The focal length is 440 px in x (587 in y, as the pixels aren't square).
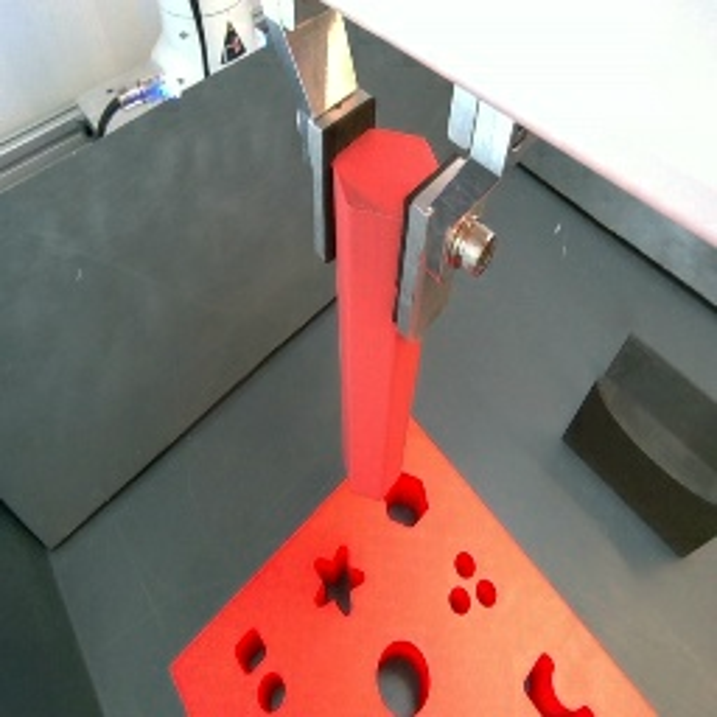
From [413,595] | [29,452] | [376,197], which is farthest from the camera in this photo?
[29,452]

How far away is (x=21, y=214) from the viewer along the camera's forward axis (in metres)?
0.341

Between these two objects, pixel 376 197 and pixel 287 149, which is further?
pixel 287 149

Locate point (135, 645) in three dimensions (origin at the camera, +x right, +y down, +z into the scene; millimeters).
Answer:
(-168, 167, 340)

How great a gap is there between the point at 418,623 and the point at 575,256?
0.389 meters

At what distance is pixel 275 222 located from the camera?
0.448 meters

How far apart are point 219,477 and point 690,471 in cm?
42.6

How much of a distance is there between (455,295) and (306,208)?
0.180 metres

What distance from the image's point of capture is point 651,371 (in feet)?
1.359

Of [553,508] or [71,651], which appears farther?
[553,508]

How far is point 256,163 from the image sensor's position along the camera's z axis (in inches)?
17.11

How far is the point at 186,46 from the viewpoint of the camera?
519 millimetres

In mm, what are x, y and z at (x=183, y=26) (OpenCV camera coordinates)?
(-194, -293, 506)

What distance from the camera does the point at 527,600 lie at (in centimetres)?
30.4

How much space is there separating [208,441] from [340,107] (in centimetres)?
33.7

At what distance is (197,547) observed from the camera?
374 mm

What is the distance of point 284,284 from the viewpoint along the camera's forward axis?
45.8 cm
